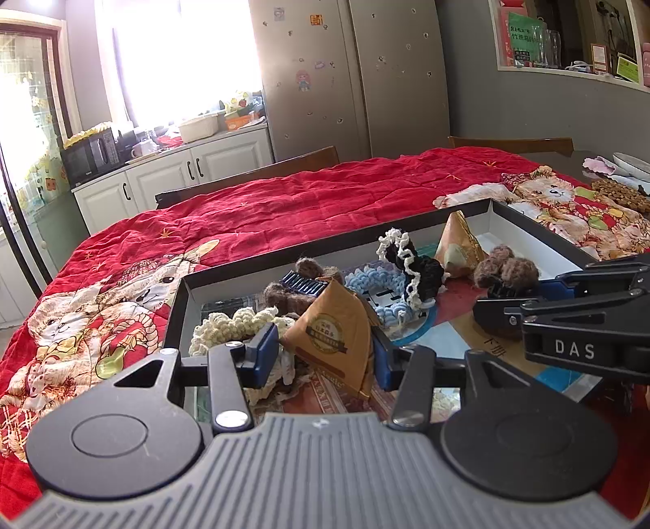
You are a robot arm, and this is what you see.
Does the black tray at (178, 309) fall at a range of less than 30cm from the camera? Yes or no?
Yes
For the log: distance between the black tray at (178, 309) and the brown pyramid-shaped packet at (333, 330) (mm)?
About 145mm
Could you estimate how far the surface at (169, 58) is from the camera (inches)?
About 63.5in
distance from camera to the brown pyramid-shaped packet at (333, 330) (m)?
About 0.130m
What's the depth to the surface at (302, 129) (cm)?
About 129.4cm
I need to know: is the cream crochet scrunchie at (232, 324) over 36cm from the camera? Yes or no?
No
